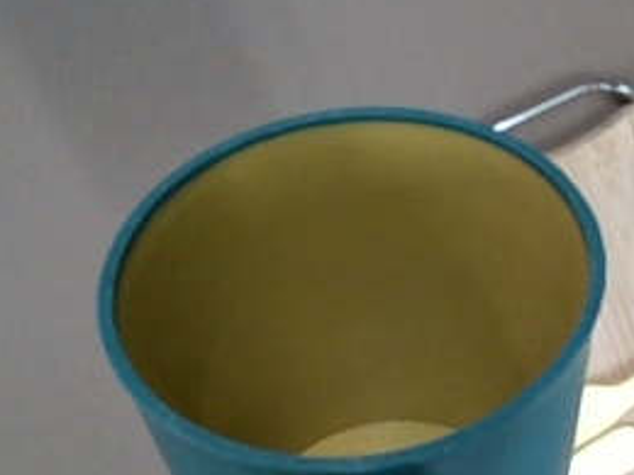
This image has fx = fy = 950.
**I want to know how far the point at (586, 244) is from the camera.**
Seen from the camera, the point at (586, 244) lies at a depth of 15.2 cm.

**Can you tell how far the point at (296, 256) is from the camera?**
The estimated depth of the point at (296, 256) from the camera is 19.7 cm.

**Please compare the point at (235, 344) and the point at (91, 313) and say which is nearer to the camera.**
Comparing the point at (235, 344) with the point at (91, 313), the nearer to the camera is the point at (235, 344).

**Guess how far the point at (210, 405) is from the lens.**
Measured from the camera, the point at (210, 405) is 19.4 cm away.

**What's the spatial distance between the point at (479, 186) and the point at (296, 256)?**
The point at (479, 186) and the point at (296, 256) are 4.2 cm apart.

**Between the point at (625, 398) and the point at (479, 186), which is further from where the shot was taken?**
When the point at (479, 186) and the point at (625, 398) are compared by camera distance, the farther is the point at (625, 398).

